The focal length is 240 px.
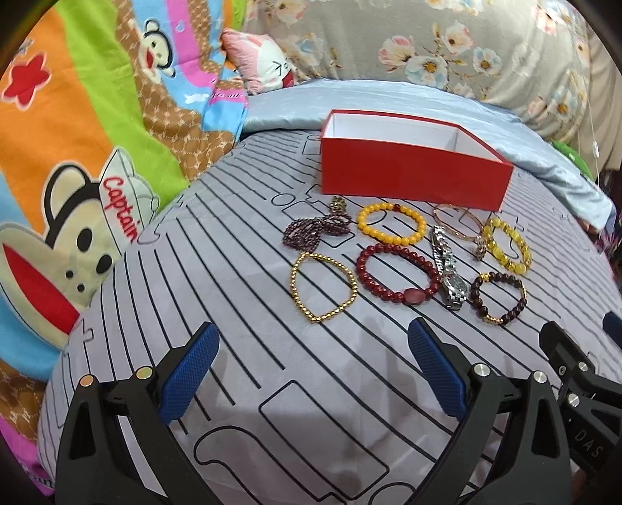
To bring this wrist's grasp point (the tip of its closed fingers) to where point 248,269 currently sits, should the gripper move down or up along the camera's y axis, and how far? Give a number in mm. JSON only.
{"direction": "up", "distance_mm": 21}

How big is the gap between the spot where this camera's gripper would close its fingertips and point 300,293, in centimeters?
3.9

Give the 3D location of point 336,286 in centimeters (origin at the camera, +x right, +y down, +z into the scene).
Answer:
(1.8, 2.5, 17.2)

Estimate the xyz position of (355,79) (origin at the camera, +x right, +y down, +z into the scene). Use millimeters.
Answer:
(225, -873, 960)

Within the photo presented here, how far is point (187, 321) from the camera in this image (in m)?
0.151

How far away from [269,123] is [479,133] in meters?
0.484

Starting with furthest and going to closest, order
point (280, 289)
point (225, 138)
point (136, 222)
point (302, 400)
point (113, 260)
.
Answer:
point (225, 138) → point (136, 222) → point (113, 260) → point (280, 289) → point (302, 400)

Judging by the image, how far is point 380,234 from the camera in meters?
0.202

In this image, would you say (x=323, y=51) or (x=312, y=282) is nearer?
(x=312, y=282)

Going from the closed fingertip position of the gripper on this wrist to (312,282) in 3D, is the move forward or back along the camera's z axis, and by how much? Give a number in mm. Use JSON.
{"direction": "forward", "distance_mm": 45}

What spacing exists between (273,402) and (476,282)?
0.170 m

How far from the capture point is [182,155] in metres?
0.375

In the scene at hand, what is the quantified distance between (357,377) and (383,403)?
0.86 inches

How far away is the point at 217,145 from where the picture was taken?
1.346 ft

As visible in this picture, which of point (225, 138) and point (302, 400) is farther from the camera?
point (225, 138)

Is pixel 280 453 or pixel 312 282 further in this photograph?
pixel 312 282

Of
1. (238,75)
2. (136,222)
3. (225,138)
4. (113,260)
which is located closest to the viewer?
(113,260)

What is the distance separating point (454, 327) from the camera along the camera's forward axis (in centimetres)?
13.9

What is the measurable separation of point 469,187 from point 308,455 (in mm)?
283

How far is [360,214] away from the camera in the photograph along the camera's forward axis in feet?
0.733

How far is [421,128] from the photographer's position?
336 mm

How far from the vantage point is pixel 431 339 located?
0.089 m

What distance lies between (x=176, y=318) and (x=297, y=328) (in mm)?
91

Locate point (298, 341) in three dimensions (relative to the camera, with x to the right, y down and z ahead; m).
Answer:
(-0.008, 0.056, 0.141)

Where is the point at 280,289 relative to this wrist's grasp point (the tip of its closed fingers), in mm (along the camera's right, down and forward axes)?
(-22, -8, 41)

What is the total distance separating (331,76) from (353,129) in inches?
35.93

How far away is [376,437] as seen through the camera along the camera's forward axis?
9.4 centimetres
